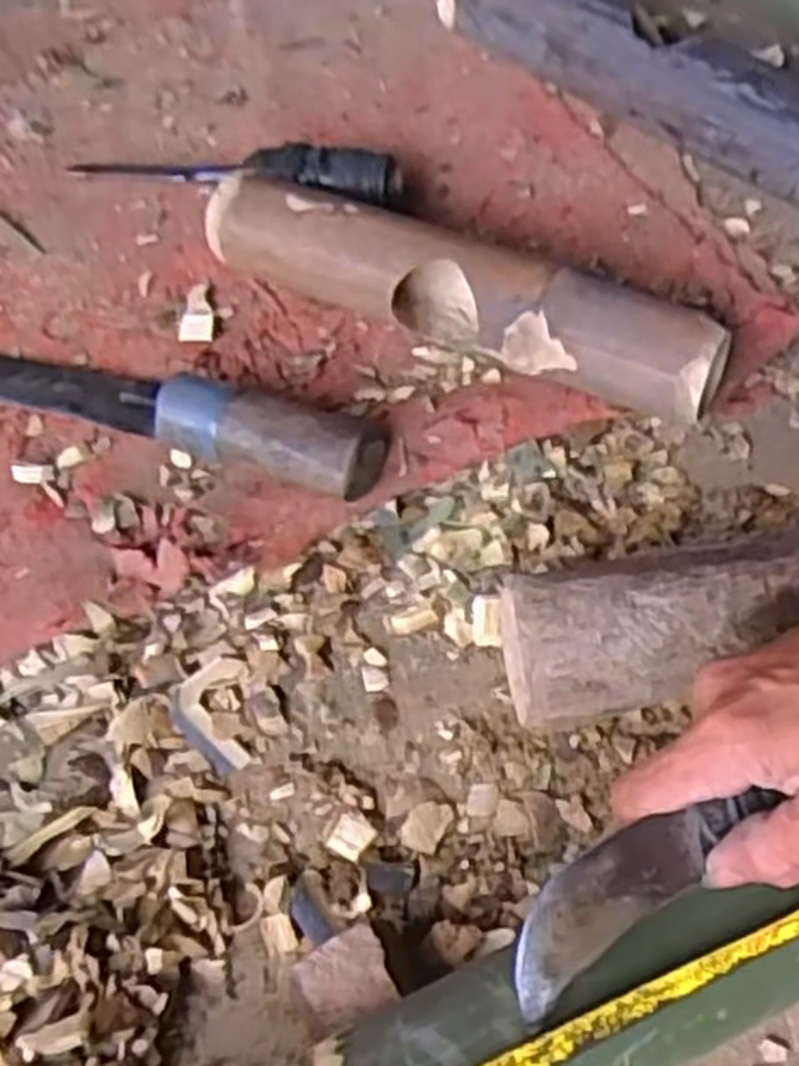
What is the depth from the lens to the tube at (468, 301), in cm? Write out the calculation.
Edge pixels: (208, 208), (722, 380)
Physical size across the view ≈ 28.0 cm
Size in the image = √((722 - 208)² + (380 - 208)²) = 542 px
Focal length ≈ 1060 px
Distance = focal length × physical size / size in the image = 1060 × 28.0 / 542 = 54.8 cm
